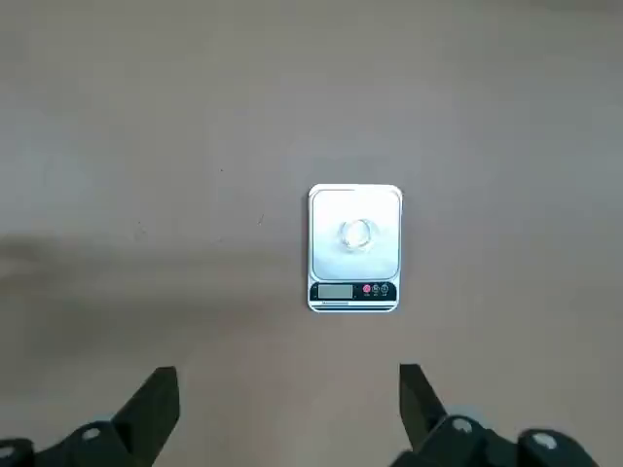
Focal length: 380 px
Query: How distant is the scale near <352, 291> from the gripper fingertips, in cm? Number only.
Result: 45.0
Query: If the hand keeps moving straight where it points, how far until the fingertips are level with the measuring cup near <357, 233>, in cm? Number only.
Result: 42.7
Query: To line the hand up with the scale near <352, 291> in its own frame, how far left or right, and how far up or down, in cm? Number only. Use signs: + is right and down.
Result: (7.1, 8.5)
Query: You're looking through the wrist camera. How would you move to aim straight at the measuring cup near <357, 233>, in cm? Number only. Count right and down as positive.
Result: (7.6, -0.7)
